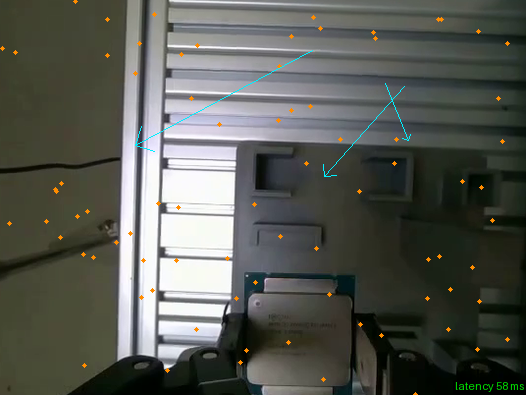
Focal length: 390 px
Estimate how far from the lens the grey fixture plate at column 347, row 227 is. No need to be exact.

335 millimeters

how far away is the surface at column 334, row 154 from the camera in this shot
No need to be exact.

335 millimeters

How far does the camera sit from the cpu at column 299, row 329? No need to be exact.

155 millimeters

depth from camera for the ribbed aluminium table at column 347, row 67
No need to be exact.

341 millimeters

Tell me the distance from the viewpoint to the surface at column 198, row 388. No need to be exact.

95 millimeters

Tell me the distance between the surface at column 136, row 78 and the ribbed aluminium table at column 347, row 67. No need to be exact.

186 millimeters

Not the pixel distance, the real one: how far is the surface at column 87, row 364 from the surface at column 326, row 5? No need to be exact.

1242 millimeters

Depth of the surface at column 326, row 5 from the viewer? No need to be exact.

341 millimeters

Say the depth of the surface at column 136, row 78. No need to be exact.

345 millimeters

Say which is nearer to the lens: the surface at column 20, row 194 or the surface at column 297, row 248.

The surface at column 297, row 248

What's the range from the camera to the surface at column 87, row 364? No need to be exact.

1185 millimeters

